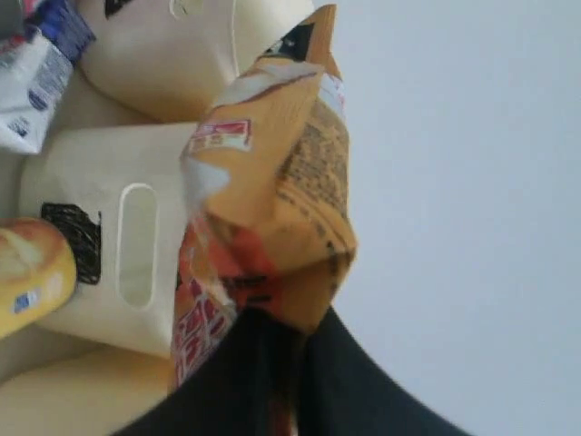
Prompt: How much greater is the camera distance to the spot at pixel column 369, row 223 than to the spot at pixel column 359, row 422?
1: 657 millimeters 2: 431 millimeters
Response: 2

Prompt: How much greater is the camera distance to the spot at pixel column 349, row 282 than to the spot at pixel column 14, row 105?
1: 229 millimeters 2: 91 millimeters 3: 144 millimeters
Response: 1

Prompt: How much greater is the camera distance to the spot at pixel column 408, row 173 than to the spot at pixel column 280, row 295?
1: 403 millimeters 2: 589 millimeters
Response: 1

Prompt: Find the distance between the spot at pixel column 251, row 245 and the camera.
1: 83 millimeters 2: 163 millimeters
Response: 1

